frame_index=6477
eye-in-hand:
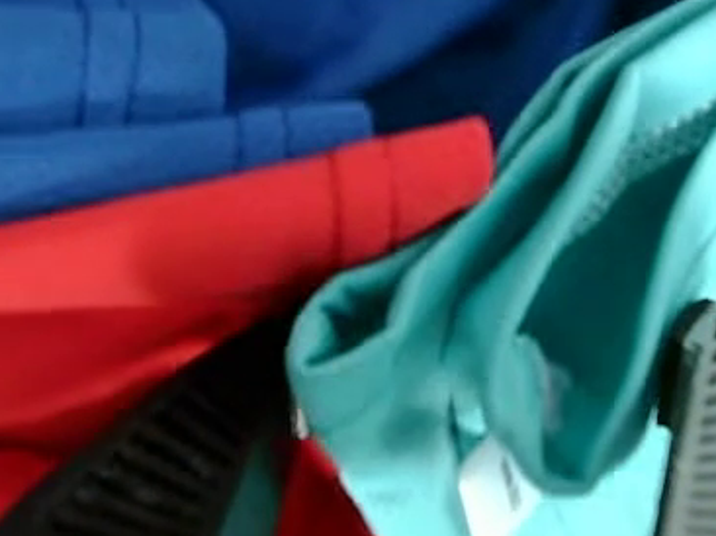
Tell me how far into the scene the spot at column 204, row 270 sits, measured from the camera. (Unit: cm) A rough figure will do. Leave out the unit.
9

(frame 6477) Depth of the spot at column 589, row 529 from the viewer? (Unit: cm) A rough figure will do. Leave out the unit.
13

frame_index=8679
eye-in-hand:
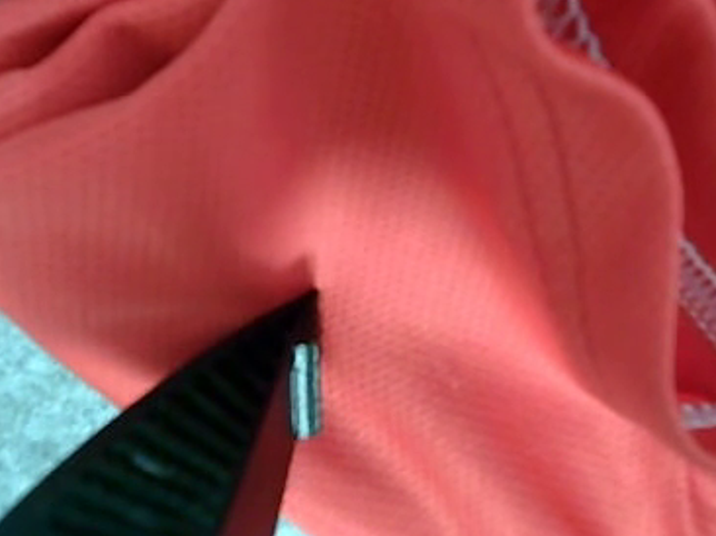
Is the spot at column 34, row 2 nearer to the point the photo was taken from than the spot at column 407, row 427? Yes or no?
Yes.

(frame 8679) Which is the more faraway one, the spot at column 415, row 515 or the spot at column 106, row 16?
spot at column 415, row 515

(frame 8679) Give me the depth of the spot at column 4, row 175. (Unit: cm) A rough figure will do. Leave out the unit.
10

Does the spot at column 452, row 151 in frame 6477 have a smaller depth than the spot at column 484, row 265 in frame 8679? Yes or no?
Yes.

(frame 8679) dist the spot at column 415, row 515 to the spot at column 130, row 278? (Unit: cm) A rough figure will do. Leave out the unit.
5

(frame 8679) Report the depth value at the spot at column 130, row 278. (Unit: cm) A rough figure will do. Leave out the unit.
11

